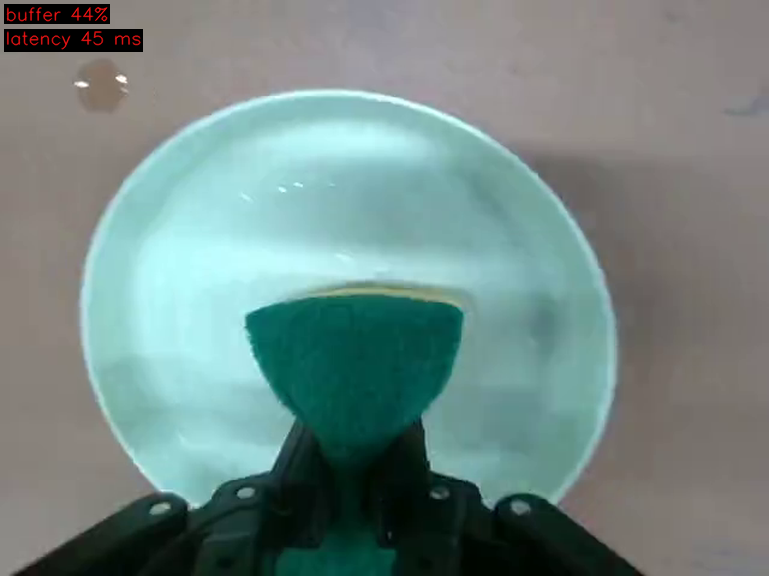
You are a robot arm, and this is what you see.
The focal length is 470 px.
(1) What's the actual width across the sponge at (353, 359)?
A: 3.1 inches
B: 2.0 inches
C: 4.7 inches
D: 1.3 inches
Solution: B
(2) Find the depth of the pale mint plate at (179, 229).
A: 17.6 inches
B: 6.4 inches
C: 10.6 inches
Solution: B
